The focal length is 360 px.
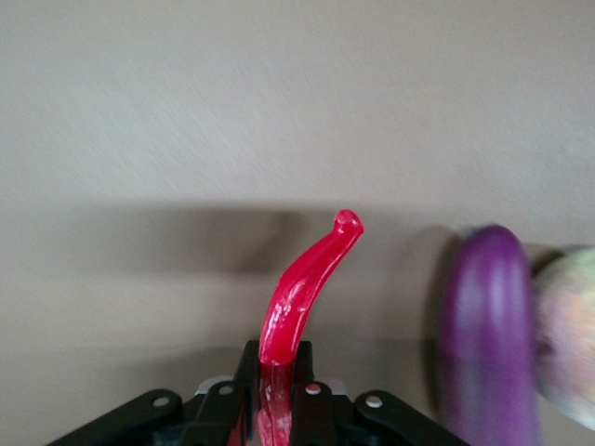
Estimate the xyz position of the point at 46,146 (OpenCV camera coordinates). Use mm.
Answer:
(-101, -32, 142)

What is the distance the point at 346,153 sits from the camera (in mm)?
161

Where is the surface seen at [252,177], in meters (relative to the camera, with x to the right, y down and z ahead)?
(-0.021, -0.021, 0.156)

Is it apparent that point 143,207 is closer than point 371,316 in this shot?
Yes

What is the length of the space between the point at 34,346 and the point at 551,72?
0.26 metres

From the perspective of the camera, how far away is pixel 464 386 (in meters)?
0.15

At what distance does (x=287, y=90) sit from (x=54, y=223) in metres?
0.11

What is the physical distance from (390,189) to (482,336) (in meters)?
0.07

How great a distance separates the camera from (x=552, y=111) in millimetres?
174

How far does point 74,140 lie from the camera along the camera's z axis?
143 mm

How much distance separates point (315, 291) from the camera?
0.452 feet

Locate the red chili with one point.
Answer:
(307,288)

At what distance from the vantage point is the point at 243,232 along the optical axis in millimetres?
157

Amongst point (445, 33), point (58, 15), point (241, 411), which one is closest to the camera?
point (241, 411)

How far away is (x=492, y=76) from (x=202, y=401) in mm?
185

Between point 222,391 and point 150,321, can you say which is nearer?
point 222,391

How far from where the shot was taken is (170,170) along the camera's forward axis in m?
0.15

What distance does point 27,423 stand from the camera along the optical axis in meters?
0.15
